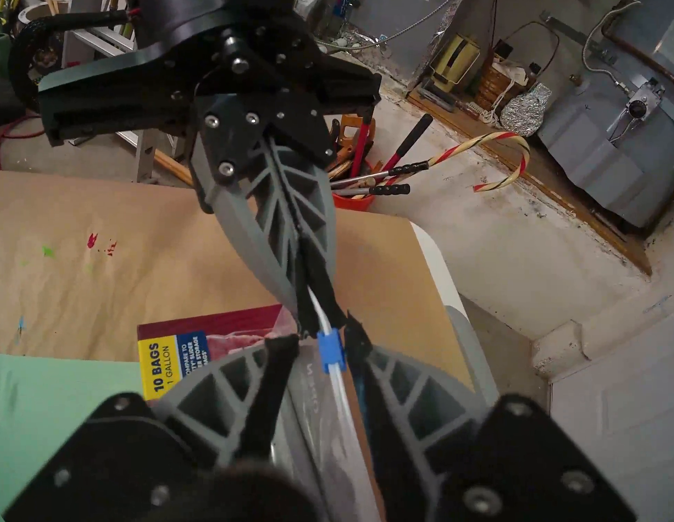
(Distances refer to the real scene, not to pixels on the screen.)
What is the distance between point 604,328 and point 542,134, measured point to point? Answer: 814 millimetres
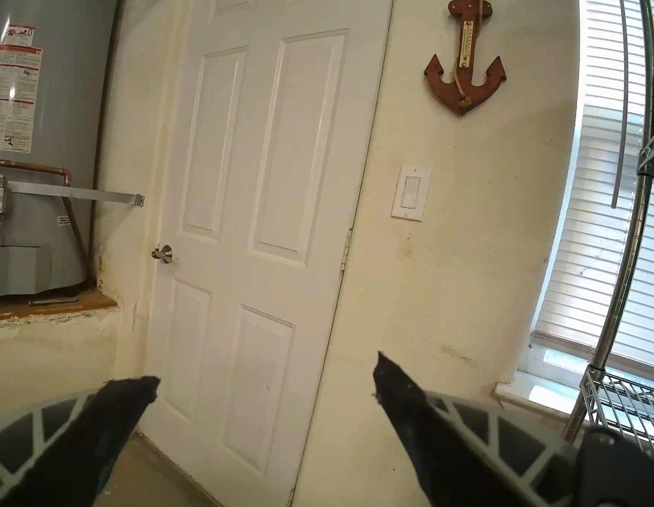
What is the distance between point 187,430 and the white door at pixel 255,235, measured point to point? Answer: 828 millimetres
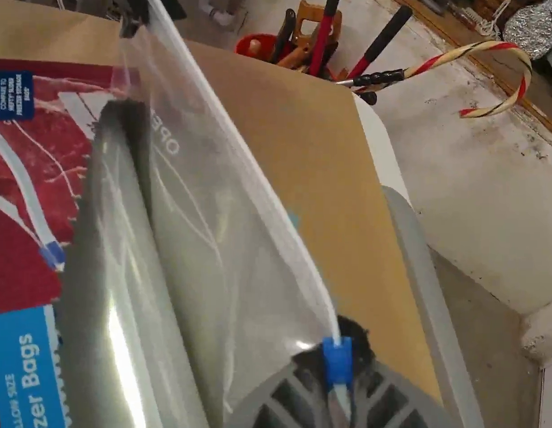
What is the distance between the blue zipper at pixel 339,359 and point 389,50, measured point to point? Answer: 1171 millimetres
